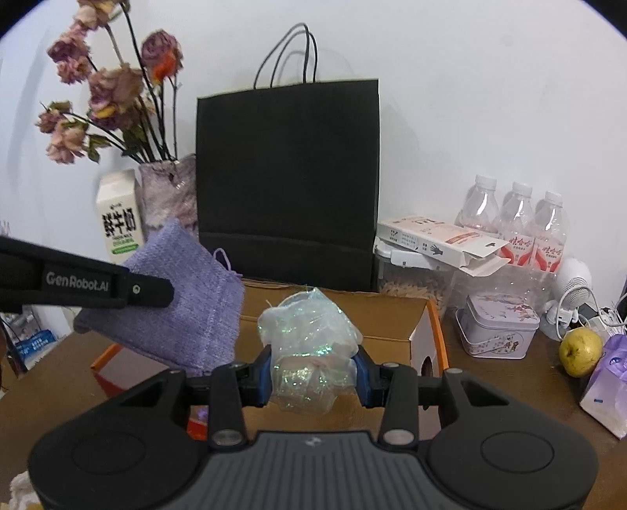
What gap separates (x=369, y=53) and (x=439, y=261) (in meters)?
0.321

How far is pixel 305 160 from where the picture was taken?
1.050ft

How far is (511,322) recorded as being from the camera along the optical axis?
0.311 m

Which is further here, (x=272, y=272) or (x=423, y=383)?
(x=272, y=272)

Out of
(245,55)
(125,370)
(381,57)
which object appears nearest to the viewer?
(125,370)

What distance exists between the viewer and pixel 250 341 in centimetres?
38.3

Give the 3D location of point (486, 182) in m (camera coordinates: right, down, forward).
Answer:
(0.240, -0.141, 0.337)

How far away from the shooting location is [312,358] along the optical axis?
0.116 m

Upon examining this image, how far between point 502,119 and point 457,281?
25.9 cm

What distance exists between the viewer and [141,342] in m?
0.156

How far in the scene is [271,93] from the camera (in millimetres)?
298

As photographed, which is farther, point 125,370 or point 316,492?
point 125,370

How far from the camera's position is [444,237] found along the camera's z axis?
0.314m

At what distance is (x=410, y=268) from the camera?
35.5 cm

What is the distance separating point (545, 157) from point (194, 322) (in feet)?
1.669

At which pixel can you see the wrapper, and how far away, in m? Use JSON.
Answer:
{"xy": [310, 345], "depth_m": 0.119}

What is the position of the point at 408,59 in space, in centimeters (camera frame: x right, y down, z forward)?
(13.7, -32.5, 31.5)

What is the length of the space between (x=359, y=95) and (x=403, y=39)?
0.181m
